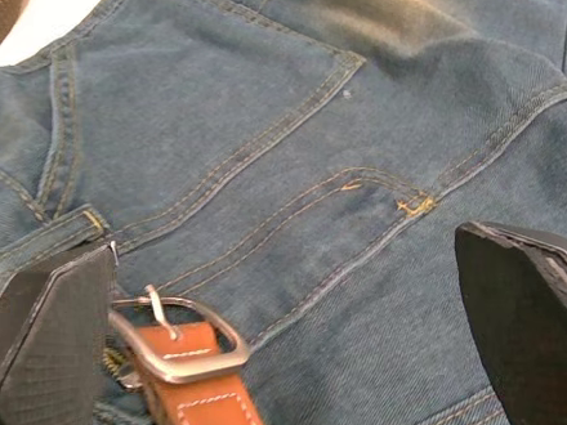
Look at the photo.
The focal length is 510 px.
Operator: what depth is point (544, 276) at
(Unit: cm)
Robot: Depth: 7.2 cm.
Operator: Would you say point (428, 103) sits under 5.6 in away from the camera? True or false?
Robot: false
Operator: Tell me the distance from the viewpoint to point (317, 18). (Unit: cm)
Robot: Somewhere near 31.6 cm.
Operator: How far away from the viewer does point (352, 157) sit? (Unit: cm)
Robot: It's 25.1 cm away.
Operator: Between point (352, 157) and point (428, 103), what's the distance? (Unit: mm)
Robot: Around 59 mm, point to point.
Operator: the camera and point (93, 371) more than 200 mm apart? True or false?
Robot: false
